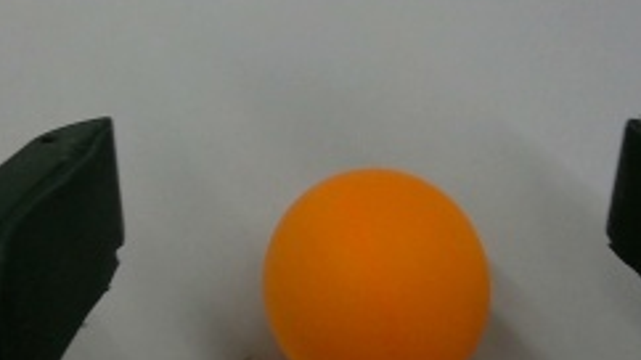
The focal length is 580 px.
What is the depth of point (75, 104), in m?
0.149
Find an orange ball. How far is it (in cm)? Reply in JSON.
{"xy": [374, 263], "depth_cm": 8.8}
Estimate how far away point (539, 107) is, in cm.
15.2
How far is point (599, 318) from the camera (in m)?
0.121
